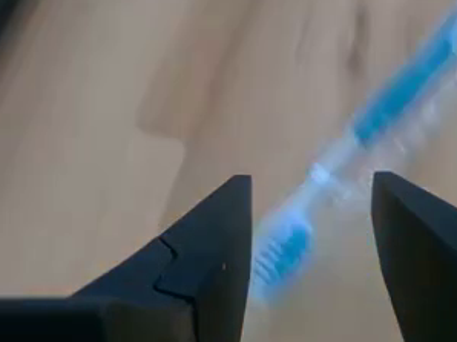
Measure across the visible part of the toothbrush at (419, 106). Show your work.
Actual size: about 2.2 cm
Endpoints: (390, 81), (436, 122)
Size in pixels = sqrt((436 - 390)^2 + (122 - 81)^2) = 62 px
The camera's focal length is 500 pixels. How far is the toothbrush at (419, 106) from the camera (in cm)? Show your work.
Distance = focal length * actual size / size in pixels = 500 * 2.2 / 62 = 17.7 cm
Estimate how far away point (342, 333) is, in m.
0.154
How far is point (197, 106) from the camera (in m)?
0.191
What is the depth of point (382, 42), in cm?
19.4
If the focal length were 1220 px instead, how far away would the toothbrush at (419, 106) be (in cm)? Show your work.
Distance = focal length * actual size / size in pixels = 1220 * 2.2 / 62 = 43.3 cm
